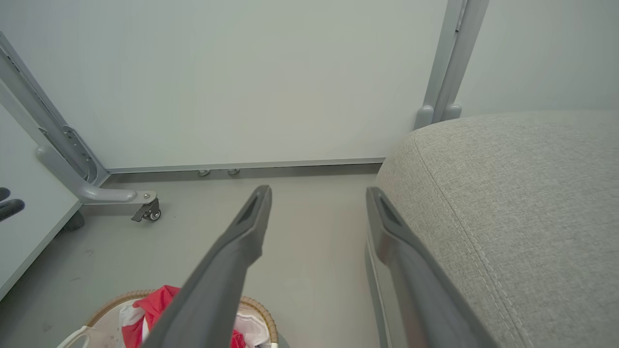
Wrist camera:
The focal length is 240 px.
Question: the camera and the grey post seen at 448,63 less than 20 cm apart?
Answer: No

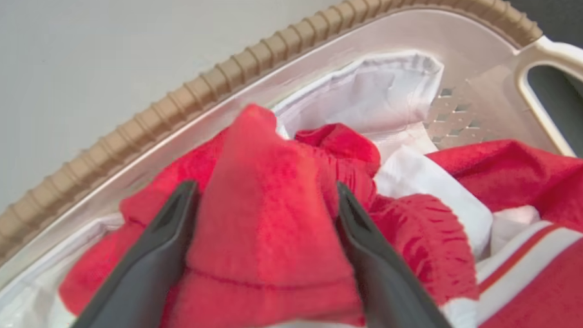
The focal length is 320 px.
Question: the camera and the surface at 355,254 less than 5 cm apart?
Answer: No

